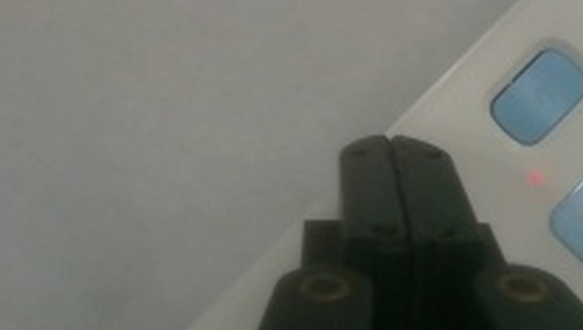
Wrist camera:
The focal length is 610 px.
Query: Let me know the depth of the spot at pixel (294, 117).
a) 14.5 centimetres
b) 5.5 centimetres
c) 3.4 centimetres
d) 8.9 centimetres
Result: a
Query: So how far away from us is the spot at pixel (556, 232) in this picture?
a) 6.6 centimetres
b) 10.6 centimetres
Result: b
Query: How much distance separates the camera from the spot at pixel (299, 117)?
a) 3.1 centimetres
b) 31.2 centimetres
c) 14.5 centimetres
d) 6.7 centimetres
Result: c
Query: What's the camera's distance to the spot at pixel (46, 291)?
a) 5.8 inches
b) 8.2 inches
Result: a
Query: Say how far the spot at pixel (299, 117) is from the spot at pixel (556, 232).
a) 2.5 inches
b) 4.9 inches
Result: a
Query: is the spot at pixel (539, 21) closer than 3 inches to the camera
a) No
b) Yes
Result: a
